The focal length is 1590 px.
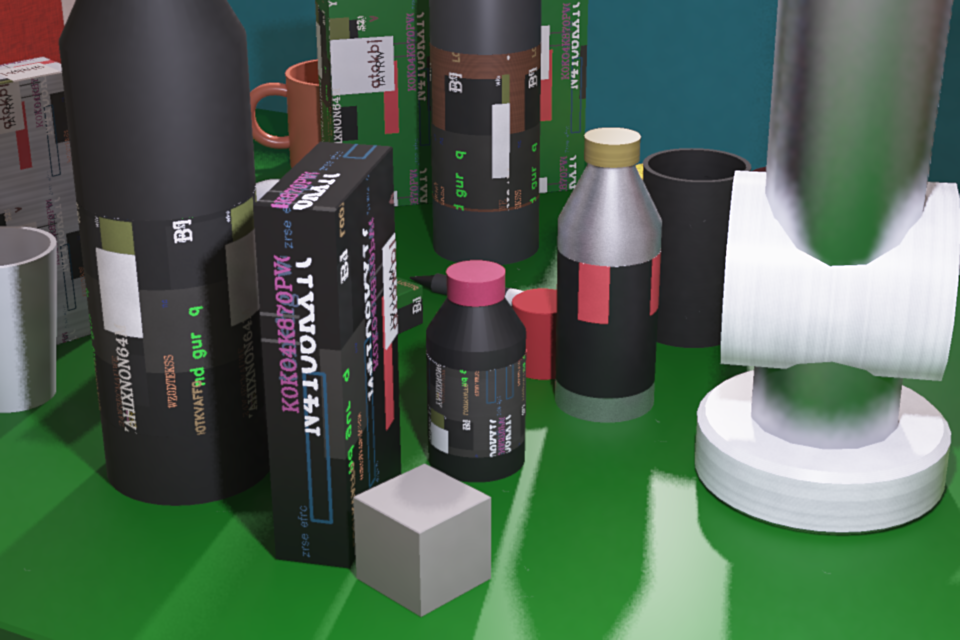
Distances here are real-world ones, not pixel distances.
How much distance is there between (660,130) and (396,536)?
0.907m

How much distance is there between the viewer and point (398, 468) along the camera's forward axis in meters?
0.834

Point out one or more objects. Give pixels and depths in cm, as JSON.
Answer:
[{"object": "bottle", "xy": [607, 285], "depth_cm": 86.3}, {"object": "block", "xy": [422, 538], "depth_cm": 70.7}]

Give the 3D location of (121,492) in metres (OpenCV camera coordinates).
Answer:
(-0.186, 0.089, 0.825)

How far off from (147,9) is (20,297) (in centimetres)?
22.8

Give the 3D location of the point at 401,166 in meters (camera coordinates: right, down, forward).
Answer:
(-0.060, -0.117, 1.212)

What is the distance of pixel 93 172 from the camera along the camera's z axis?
75.1 cm

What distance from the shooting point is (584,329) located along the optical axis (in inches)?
34.54

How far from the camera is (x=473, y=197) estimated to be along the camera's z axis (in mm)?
1093

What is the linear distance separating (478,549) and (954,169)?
85.2 cm

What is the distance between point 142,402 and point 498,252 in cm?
37.5

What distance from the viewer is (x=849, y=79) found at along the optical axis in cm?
68.9

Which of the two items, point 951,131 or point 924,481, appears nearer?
point 924,481

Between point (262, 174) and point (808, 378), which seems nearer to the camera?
point (808, 378)

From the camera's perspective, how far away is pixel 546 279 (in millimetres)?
1090

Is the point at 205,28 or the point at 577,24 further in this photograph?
the point at 577,24

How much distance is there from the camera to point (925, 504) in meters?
0.795

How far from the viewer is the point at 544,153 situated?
123.8 centimetres
